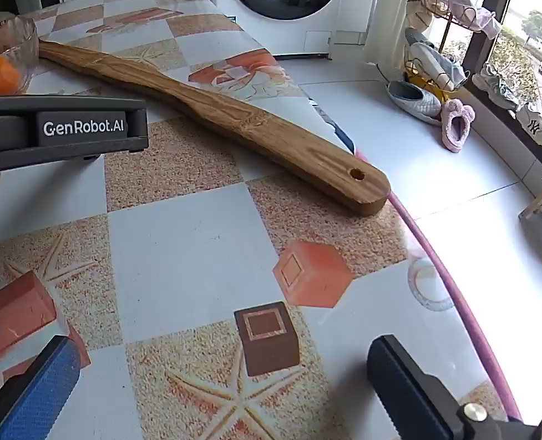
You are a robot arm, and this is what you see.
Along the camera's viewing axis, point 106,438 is 8 centimetres out.
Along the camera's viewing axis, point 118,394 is 9 centimetres out.
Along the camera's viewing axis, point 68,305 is 11 centimetres out.
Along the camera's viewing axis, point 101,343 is 10 centimetres out.
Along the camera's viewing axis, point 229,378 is 10 centimetres out.
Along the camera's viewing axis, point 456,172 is 113 centimetres out.
